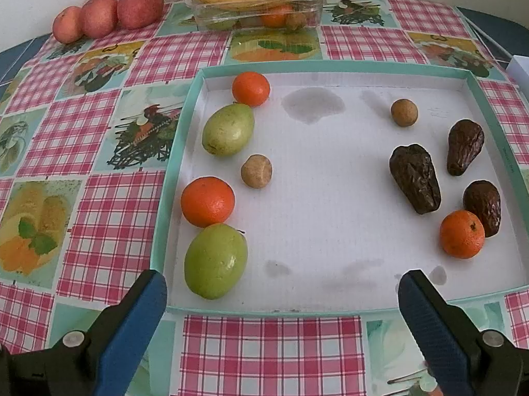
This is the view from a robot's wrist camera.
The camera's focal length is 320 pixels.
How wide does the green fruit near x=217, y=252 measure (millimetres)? 39
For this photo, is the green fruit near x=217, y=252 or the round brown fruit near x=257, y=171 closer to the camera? green fruit
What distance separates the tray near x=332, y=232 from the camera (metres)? 0.232
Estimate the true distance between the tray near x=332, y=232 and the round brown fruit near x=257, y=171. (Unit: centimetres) 7.3
